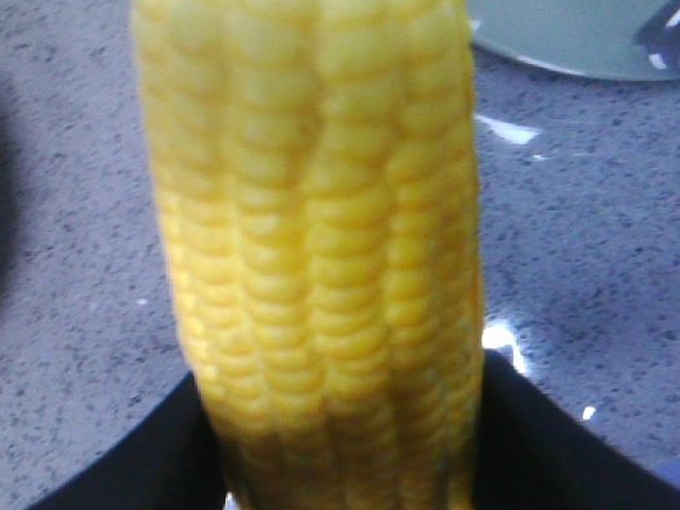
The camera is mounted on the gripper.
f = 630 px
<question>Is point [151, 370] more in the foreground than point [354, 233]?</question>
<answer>no</answer>
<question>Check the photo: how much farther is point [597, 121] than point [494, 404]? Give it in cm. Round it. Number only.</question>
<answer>14</answer>
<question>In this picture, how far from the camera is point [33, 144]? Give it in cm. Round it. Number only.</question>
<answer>25</answer>
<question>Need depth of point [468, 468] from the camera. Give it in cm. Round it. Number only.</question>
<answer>9</answer>
